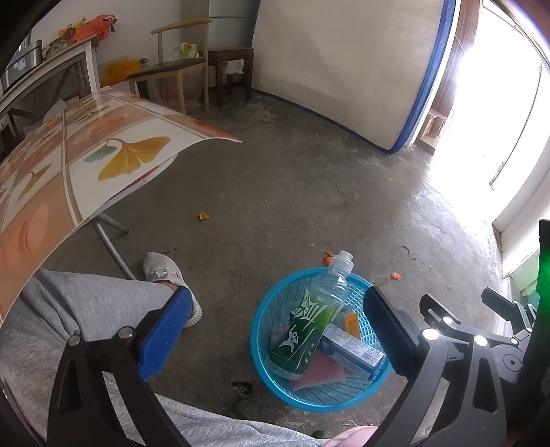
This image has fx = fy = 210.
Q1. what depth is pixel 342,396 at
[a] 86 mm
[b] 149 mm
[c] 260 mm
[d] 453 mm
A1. [c] 260 mm

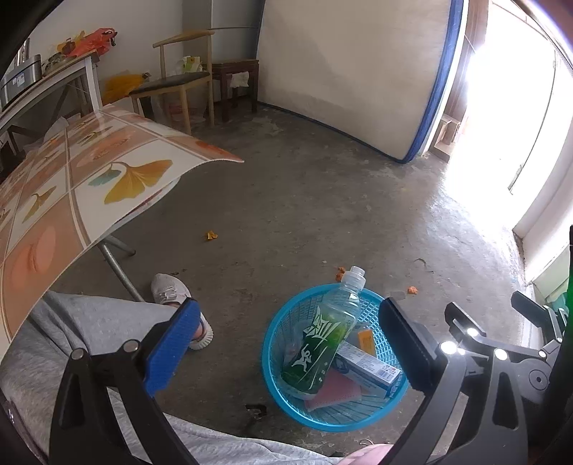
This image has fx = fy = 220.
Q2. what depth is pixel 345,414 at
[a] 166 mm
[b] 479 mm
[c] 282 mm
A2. [c] 282 mm

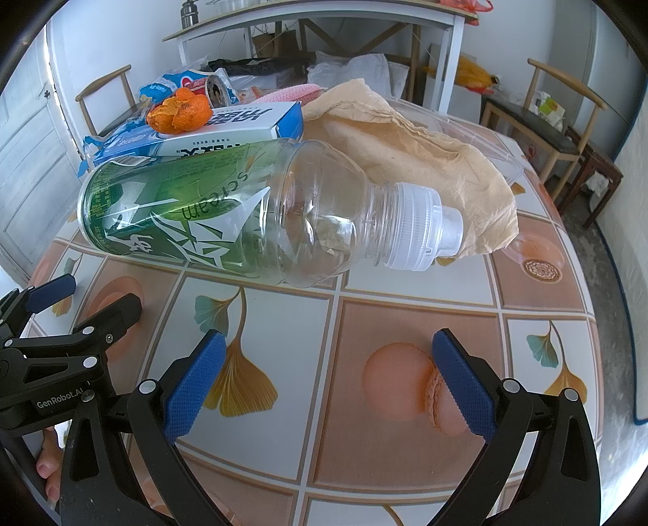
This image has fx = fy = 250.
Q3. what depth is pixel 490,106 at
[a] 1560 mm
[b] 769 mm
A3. [b] 769 mm

